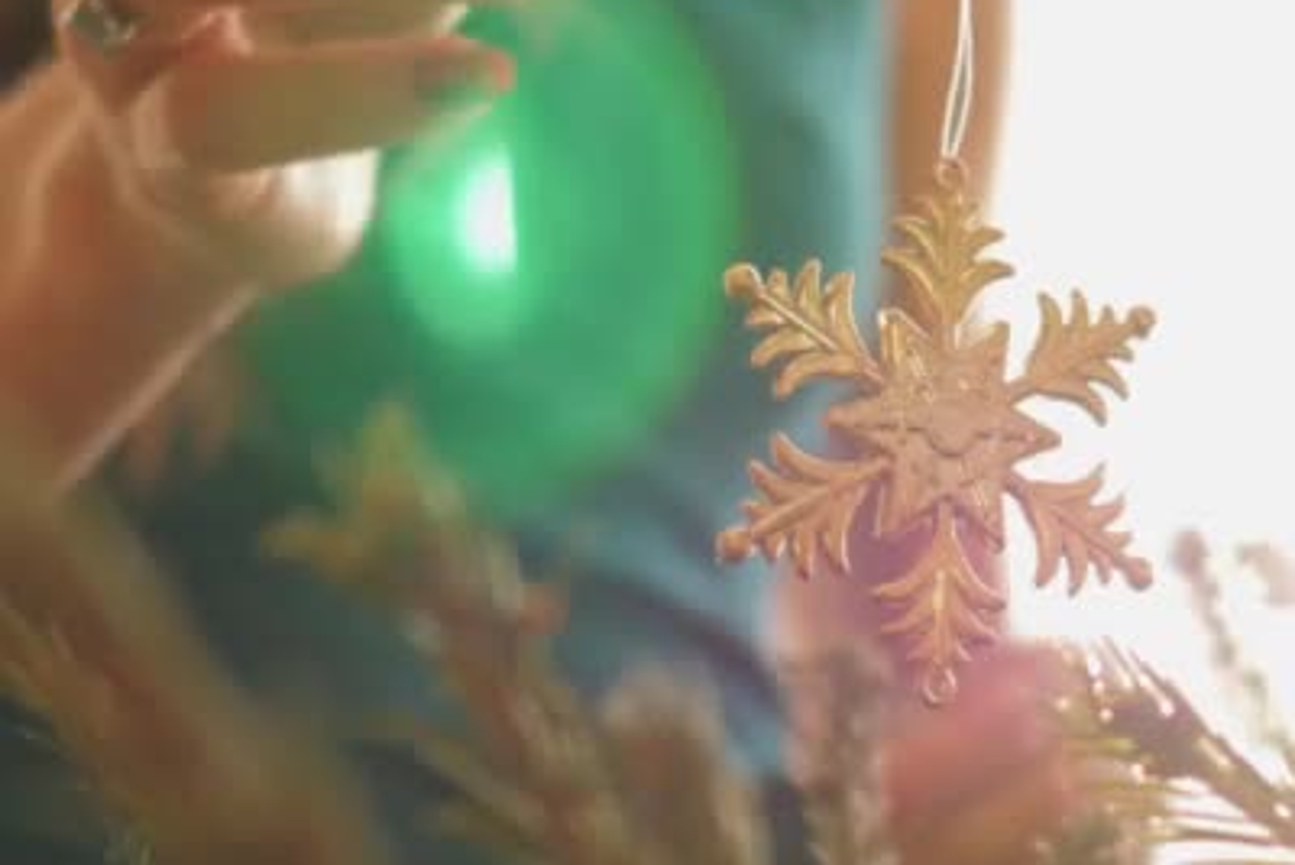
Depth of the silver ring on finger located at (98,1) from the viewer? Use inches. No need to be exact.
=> 18 in
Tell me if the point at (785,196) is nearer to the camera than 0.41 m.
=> No
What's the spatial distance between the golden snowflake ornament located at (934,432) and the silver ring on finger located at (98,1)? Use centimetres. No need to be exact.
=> 15 cm
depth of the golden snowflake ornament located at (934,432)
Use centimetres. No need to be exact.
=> 51 cm
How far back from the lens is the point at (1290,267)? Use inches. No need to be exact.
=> 27 in
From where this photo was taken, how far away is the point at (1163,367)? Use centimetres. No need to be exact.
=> 65 cm
